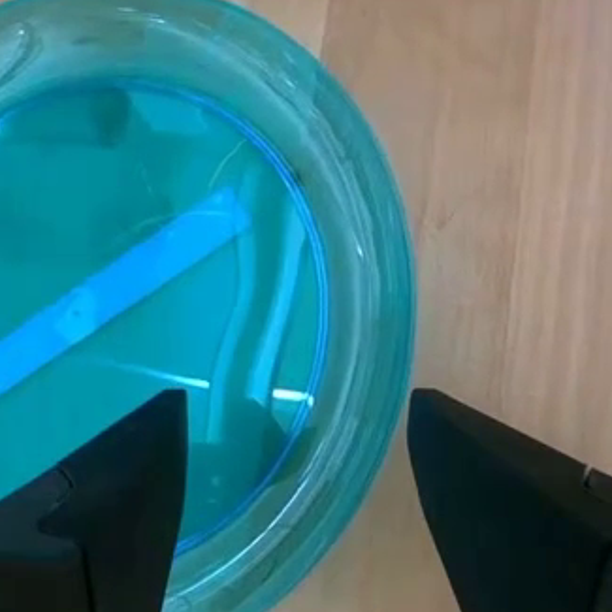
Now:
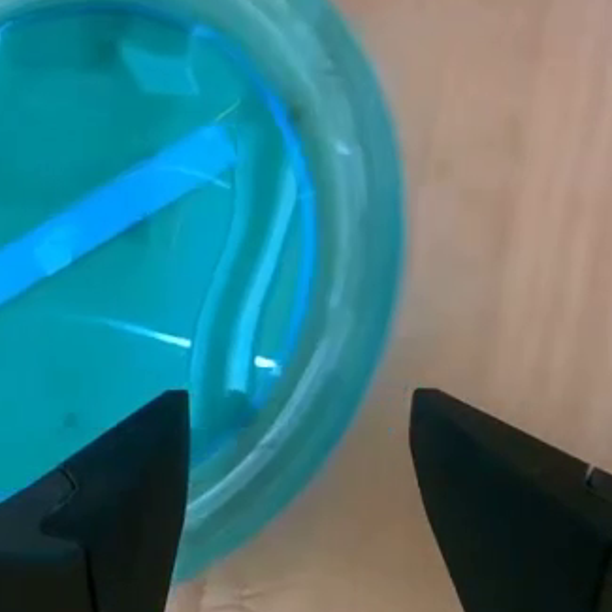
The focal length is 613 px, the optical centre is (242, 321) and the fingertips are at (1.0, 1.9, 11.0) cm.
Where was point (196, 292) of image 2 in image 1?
[213, 342]
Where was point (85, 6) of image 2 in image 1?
[88, 87]
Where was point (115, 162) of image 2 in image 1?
[130, 231]
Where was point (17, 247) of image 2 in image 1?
[41, 319]
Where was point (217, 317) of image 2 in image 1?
[234, 364]
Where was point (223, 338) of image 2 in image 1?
[240, 381]
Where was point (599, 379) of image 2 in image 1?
[609, 409]
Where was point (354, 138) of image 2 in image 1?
[358, 192]
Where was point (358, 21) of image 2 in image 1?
[354, 84]
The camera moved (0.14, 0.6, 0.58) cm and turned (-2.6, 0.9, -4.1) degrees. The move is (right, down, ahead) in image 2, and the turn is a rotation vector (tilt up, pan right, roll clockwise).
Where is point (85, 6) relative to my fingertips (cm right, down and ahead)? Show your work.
In image 1: (88, 87)
Lens distortion: small
With the camera's turn undone = (88, 87) rotated by (2.6, -0.9, 4.1) degrees = (93, 42)
Parallax in y = 42 - 6 = 36 px
Pixels from centre = 42 - 321 = -279 px
Depth = (focal length · move down - pixels from centre · move ahead) / parallax = (613 · 0.6 - (-279) · 0.58) / 36 = (367.8 - (-161.82)) / 36 = 529.62 / 36 = 14.7 cm
Right of the camera = (x - centre x) · depth / focal length = (85 - 242) · 14.7 / 613 = -3.8 cm
Down from the camera = (y - centre y) · depth / focal length = (6 - 321) · 14.7 / 613 = -7.6 cm
From the fingertips = (right, down, depth) - fingertips = (-3.8, -7.6, 14.7) - (1.0, 1.9, 11.0) = (-4.8, -9.5, 3.7) cm
Between the fingers? no
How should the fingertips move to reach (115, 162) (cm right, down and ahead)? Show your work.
In image 1: (130, 231)
Lens distortion: small
With the camera's turn undone = (130, 231) rotated by (2.6, -0.9, 4.1) degrees = (127, 194)
Parallax in y = 194 - 162 = 32 px
Pixels from centre = 194 - 321 = -127 px
Depth = (focal length · move down - pixels from centre · move ahead) / parallax = (613 · 0.6 - (-127) · 0.58) / 32 = (367.8 - (-73.66)) / 32 = 441.46 / 32 = 13.8 cm
Right of the camera = (x - centre x) · depth / focal length = (115 - 242) · 13.8 / 613 = -2.9 cm
Down from the camera = (y - centre y) · depth / focal length = (162 - 321) · 13.8 / 613 = -3.6 cm
From the fingertips = (right, down, depth) - fingertips = (-2.9, -3.6, 13.8) - (1.0, 1.9, 11.0) = (-3.9, -5.5, 2.8) cm
Between the fingers? no
